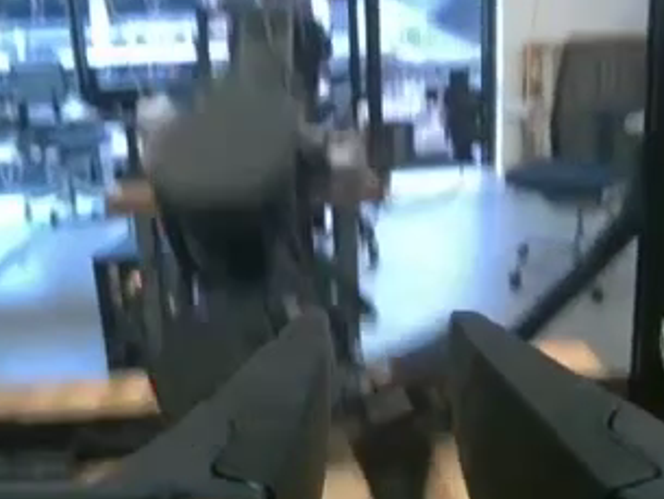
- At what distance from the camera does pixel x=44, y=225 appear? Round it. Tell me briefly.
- The depth is 4.9 m.
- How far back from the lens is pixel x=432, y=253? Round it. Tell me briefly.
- It's roughly 3.8 m from the lens.
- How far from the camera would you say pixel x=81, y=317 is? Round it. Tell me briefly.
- Around 3.4 m.
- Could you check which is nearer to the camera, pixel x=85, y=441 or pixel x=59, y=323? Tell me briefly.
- Pixel x=85, y=441 is in front.
